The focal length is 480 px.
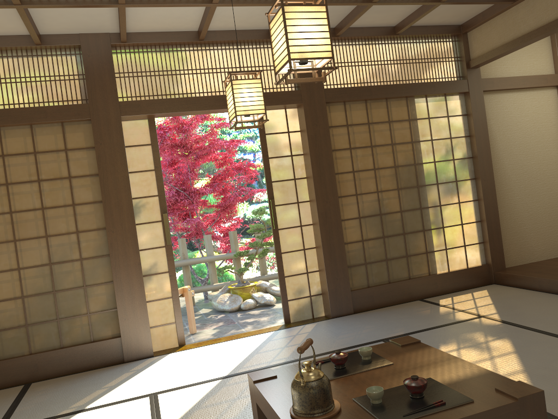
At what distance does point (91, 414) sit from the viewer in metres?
3.24

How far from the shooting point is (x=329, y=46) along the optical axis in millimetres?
2203

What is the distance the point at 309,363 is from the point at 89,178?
3.16 metres

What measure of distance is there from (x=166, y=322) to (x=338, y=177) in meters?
2.28

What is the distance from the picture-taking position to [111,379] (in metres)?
3.94

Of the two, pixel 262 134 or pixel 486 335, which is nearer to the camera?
pixel 486 335

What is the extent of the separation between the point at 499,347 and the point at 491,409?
1804mm

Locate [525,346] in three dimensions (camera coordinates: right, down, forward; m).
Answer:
(1.75, 0.97, 3.44)

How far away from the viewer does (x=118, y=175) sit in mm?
4405

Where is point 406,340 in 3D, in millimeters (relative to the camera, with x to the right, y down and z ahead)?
(744, 759, 2812)

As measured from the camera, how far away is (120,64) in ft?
14.9

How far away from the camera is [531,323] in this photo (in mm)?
3919

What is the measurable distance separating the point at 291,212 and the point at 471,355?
231cm

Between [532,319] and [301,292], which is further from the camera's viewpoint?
[301,292]

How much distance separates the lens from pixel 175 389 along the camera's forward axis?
138 inches

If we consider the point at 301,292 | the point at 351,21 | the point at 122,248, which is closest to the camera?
the point at 122,248

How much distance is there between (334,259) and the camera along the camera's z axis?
500 cm

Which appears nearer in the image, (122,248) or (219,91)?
(122,248)

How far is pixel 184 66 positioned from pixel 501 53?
10.8ft

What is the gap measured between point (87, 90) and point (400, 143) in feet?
10.7

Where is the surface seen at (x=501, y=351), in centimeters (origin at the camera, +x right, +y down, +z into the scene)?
(156, 100, 339)

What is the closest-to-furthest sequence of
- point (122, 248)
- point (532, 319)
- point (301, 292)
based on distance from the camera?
point (532, 319), point (122, 248), point (301, 292)

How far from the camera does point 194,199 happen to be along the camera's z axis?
7587 millimetres
